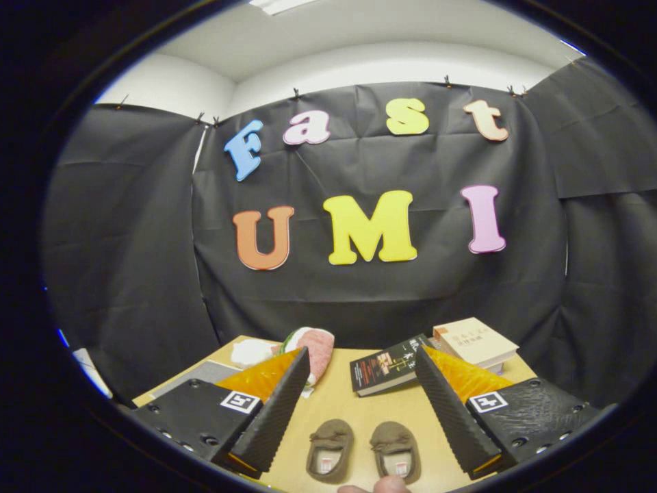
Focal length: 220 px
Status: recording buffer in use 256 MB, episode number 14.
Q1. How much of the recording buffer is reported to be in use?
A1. The recording buffer in use is reported as 256 MB.

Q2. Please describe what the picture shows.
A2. The picture shows a fisheye view of two gripper jaws over a table holding a pair of small shoes, books and other items, in front of a dark backdrop with letters spelling "Fast UMI".

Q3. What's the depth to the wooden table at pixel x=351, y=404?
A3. About 43.6 cm.

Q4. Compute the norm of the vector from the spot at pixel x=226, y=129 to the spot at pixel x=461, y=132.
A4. I get 132.9 cm.

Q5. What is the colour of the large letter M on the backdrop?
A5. The letter M is yellow.

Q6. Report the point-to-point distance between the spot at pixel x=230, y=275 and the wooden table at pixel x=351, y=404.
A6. roughly 85.9 cm

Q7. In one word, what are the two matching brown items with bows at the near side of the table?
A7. Shoes

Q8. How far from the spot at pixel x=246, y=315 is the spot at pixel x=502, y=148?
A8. 153.7 cm or so.

